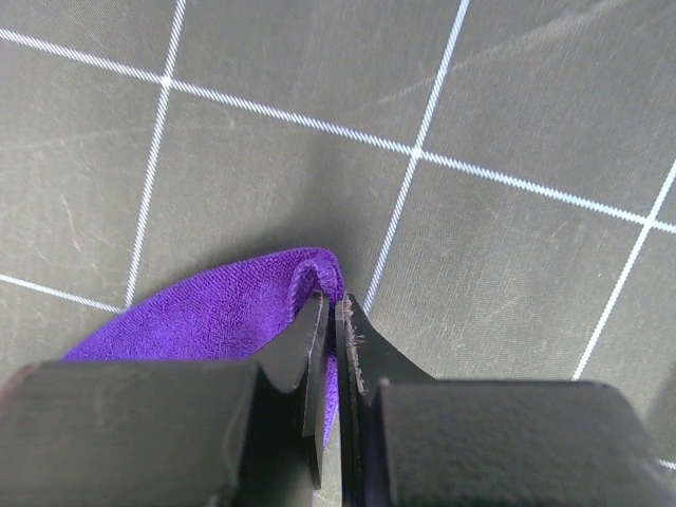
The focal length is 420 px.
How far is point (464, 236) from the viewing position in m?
0.181

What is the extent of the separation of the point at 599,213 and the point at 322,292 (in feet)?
0.409

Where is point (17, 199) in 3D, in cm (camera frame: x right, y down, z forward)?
(-14.7, -2.5, 18.7)

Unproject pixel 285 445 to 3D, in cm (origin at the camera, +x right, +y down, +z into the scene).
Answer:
(-0.8, 2.8, 5.9)

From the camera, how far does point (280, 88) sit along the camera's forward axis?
171mm

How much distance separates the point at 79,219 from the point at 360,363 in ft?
0.545

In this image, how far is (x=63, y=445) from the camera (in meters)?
0.031

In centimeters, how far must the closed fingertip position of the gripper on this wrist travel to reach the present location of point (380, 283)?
4.4

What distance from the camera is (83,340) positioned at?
0.658ft

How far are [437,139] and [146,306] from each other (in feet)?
0.498

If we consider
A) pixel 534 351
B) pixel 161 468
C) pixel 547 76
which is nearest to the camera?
pixel 161 468

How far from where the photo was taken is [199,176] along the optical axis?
0.593 feet

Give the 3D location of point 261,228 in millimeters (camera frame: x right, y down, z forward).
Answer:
(-35, -11, 185)

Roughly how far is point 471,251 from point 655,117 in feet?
0.295

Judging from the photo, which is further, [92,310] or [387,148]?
[92,310]

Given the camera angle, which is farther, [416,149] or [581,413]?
[416,149]

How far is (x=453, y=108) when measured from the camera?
169mm

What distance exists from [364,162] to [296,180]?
0.100ft

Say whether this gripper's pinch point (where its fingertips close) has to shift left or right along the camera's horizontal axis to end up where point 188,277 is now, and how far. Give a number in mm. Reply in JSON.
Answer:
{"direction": "left", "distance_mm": 67}

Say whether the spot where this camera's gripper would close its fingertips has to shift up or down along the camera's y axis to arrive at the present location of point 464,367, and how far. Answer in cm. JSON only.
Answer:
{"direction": "down", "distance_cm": 3.6}

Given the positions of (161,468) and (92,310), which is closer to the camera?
(161,468)

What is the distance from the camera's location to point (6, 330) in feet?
0.666

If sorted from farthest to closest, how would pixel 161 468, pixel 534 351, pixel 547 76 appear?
pixel 534 351 > pixel 547 76 > pixel 161 468

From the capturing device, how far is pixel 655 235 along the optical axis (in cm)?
17.7

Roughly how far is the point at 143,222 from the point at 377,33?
0.130 meters

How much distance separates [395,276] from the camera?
187mm

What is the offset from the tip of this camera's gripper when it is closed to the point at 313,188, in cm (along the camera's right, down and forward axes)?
(-0.9, -4.6, 3.0)
